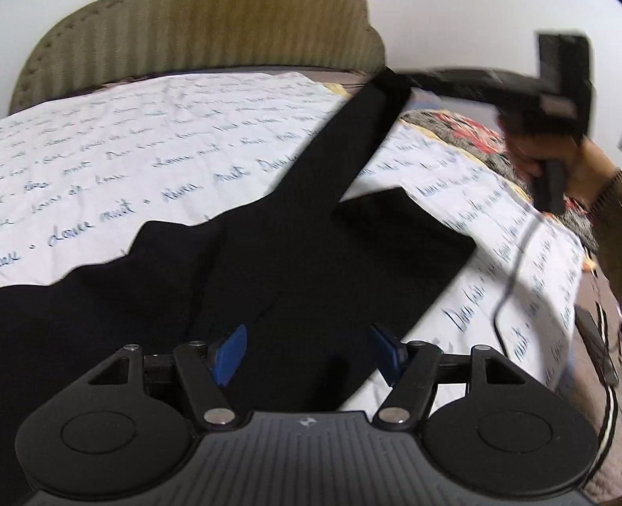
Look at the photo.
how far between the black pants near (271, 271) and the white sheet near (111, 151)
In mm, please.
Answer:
288 millimeters.
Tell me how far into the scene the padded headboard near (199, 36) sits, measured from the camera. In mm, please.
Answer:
847 millimeters.
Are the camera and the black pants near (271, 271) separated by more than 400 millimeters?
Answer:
No.
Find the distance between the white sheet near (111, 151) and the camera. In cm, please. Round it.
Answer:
31 centimeters.
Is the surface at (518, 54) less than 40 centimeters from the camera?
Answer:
No.
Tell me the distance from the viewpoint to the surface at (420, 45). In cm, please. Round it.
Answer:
148 centimeters.
